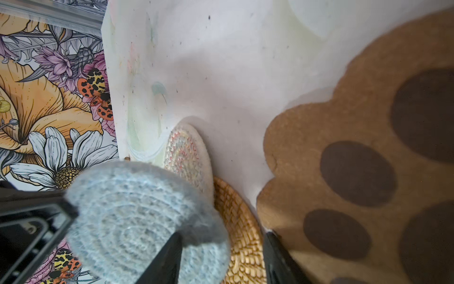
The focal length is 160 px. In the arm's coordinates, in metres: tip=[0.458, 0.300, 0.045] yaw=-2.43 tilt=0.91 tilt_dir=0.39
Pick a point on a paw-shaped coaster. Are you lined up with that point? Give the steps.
Paw-shaped coaster: at (355, 203)
Spot straight below the gripper: (220, 241)
Offset right in the picture ≈ 0.053 m
Offset up in the picture ≈ 0.039 m
Picture right, in the arm's axes = (cos(yaw), sin(yaw)) = (cos(-2.43), sin(-2.43)) = (-0.757, -0.653)
Picture up, in the arm's axes = (-sin(yaw), cos(yaw)) = (0.653, -0.757)
Move = offset right · picture right + offset up · picture up = 0.053 · (-0.757, -0.653) + 0.039 · (0.653, -0.757) = (-0.015, -0.064) m
Target = tip + move = (0.458, 0.300) + (-0.015, -0.064) = (0.443, 0.236) m
Distance to move = √((-0.015)² + (-0.064)²) = 0.066 m
Lined up (within 0.02 m)? 0.066 ≥ 0.02, so no
